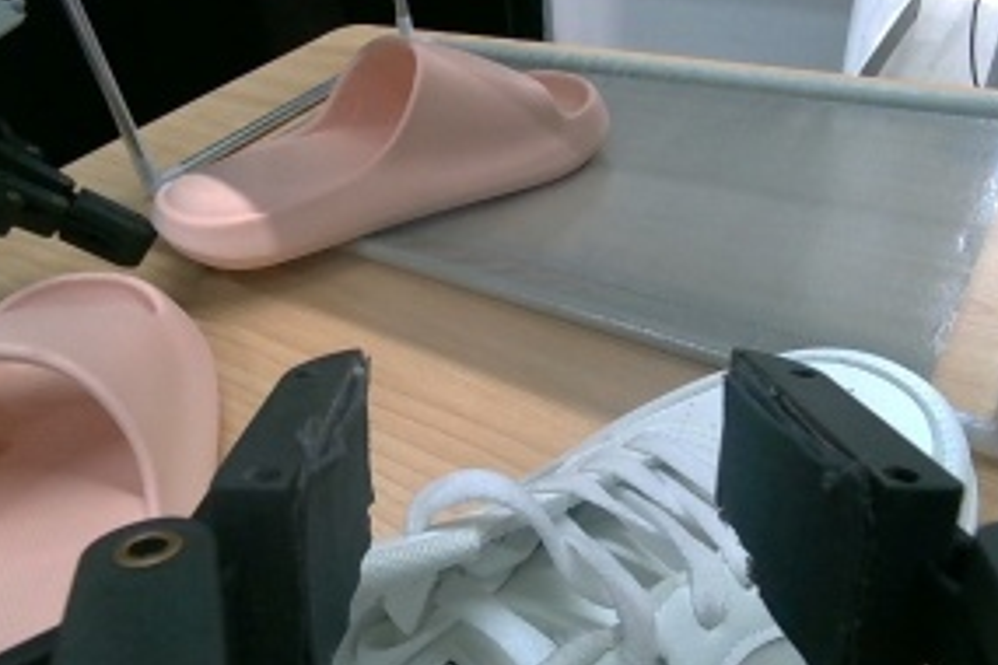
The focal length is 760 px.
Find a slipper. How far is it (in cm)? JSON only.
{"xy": [439, 131], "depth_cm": 38.7}
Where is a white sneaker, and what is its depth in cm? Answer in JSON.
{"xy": [569, 652], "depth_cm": 11.8}
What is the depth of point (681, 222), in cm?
37.8
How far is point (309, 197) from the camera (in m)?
0.379
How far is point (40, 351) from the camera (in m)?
0.241
